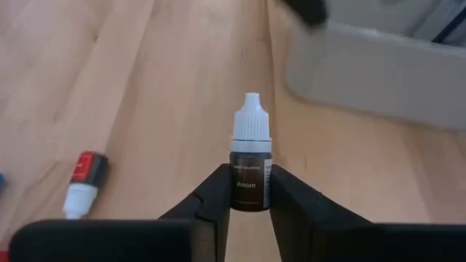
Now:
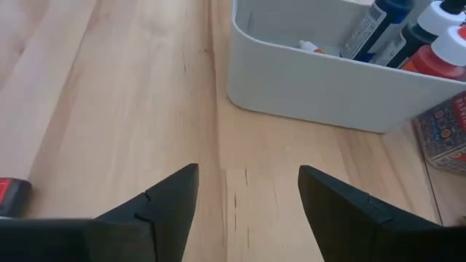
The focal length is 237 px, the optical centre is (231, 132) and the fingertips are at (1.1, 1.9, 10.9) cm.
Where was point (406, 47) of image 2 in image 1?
out of view
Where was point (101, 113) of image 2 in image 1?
[165, 96]
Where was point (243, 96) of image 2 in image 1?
[305, 85]
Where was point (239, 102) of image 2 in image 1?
[299, 91]
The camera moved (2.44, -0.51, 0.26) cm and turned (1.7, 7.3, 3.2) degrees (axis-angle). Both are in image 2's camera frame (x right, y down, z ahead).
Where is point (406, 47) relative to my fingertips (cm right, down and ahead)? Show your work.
Same point in image 1: out of view, so can't triangulate
Depth by eye ≈ 20.4 cm
Right of the camera ≈ 15.3 cm
Down from the camera ≈ -7.4 cm
Offset = (right, down, depth) - fingertips = (15.3, -7.4, 20.4) - (1.1, 1.9, 10.9) = (14.2, -9.3, 9.5) cm
Would the fingertips close on that exact spot? no
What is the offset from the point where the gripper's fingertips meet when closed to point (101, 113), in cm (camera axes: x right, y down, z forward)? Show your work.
Same point in image 1: (165, 96)
Lens distortion: small
With the camera's turn undone = (165, 96) rotated by (-1.7, -7.3, -3.2) degrees = (130, 106)
Shift in x = 130 - 101 = 29 px
Pixels from centre = 130 - 231 = -101 px
Depth = (focal length · move right - pixels from centre · move ahead) / shift = (237 · 2.44 - (-101) · 0.26) / 29 = (578.28 - (-26.26)) / 29 = 604.54 / 29 = 20.8 cm
Right of the camera = (x - centre x) · depth / focal length = (101 - 231) · 20.8 / 237 = -11.4 cm
Down from the camera = (y - centre y) · depth / focal length = (113 - 132) · 20.8 / 237 = -1.7 cm
Offset = (right, down, depth) - fingertips = (-11.4, -1.7, 20.8) - (1.1, 1.9, 10.9) = (-12.5, -3.6, 9.9) cm
Would the fingertips close on that exact spot? no
